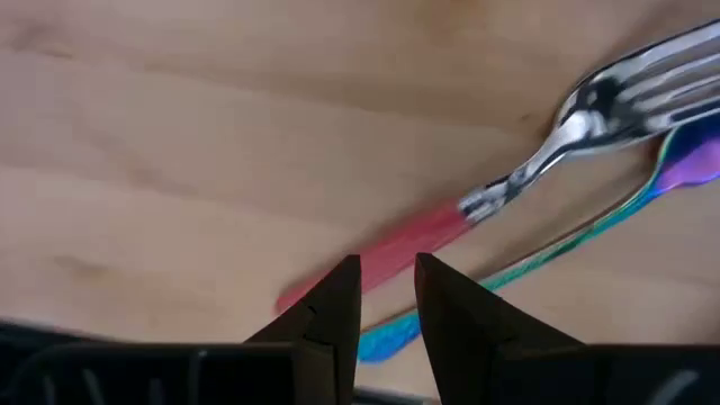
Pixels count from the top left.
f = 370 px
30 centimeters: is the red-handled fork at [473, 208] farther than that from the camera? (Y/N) N
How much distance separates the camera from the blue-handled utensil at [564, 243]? 12.8 centimeters, roughly.
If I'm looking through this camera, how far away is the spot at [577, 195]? The spot at [577, 195] sits about 11.7 centimeters away.
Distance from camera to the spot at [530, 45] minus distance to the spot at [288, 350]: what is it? Close to 6.1 centimeters.
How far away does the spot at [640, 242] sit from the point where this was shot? 12.4 centimeters.
